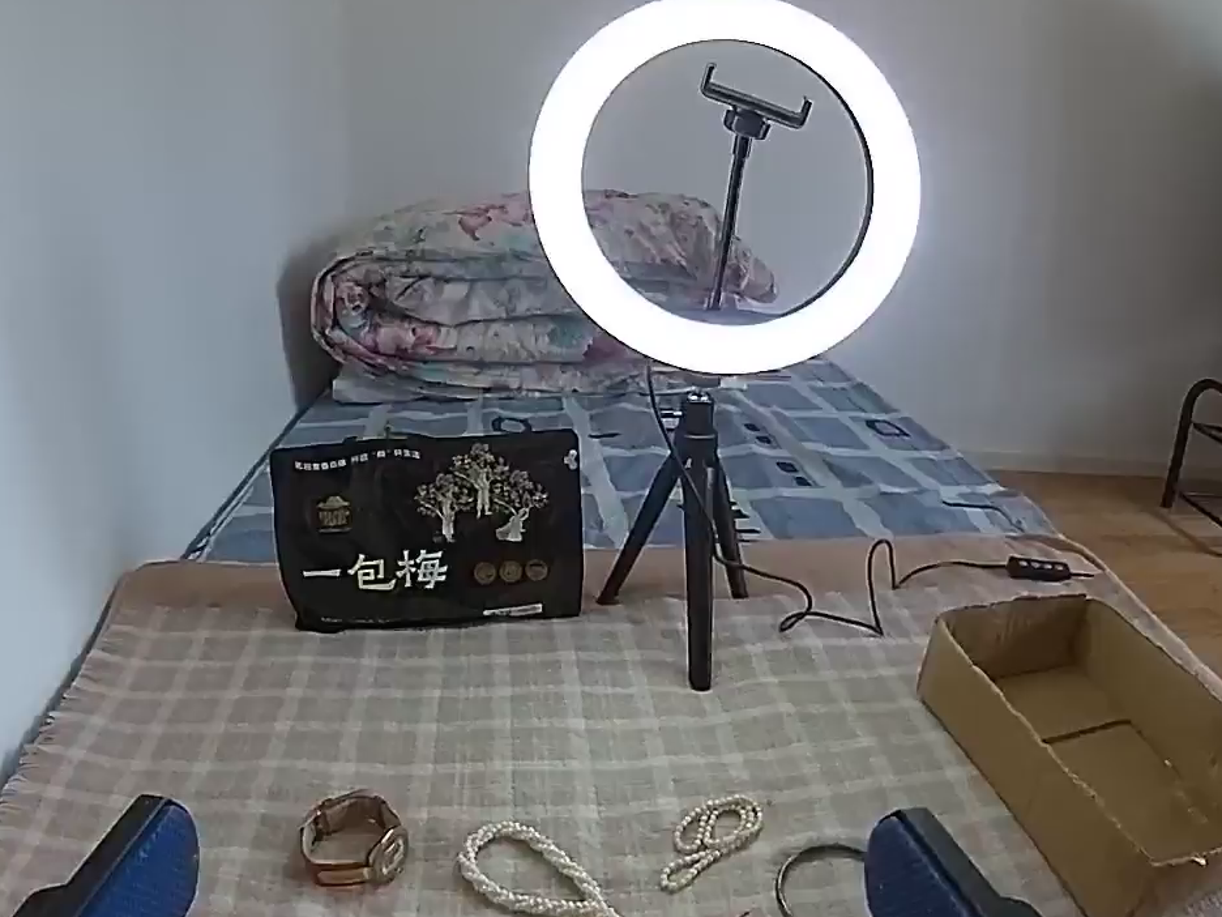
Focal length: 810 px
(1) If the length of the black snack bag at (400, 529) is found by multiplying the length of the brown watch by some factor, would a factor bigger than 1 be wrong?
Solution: no
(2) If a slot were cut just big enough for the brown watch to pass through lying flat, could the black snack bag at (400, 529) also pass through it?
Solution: no
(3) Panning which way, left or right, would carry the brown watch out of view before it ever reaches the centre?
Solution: right
